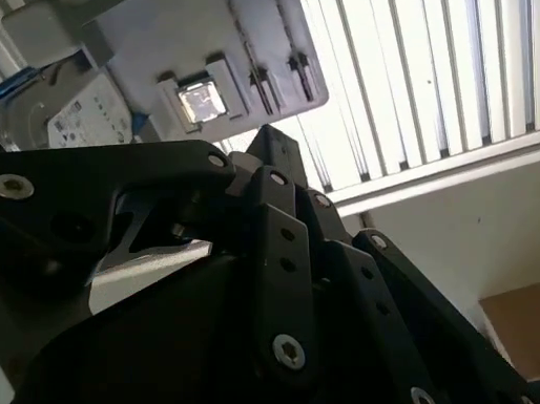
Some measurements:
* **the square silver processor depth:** 36 cm
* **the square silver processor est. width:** 3 cm
